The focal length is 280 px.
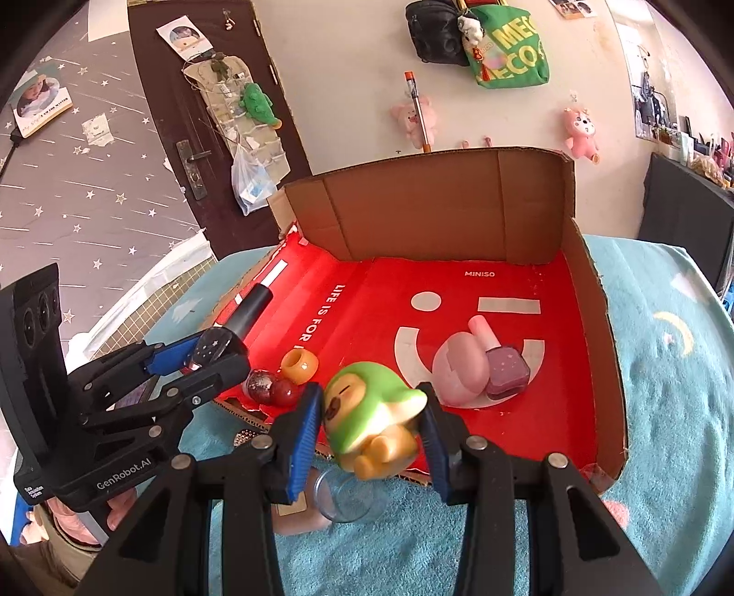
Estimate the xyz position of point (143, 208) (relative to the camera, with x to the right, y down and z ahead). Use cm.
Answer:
(-71.1, -34.9, 62.9)

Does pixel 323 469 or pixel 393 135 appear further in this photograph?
pixel 393 135

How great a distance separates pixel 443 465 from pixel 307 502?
130mm

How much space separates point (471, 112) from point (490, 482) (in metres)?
1.362

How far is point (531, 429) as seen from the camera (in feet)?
0.527

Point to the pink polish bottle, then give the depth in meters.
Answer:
[505, 367], 0.184 meters

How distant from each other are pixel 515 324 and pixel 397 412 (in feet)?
0.636

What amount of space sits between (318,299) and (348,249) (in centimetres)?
8.8

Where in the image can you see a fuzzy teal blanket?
(665, 367)

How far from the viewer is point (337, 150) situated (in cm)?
130.9

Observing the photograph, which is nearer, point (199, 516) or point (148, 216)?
point (199, 516)

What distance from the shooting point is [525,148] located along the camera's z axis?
0.201 meters

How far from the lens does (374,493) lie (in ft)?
0.542

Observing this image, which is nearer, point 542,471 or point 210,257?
point 542,471

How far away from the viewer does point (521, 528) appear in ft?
0.380

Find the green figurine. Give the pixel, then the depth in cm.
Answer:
(372,417), 9.0 cm

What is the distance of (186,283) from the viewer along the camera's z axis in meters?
0.821

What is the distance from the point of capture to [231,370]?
14.2cm

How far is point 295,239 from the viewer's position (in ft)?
1.258

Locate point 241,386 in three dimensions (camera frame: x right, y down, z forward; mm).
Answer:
(-131, 70, 264)
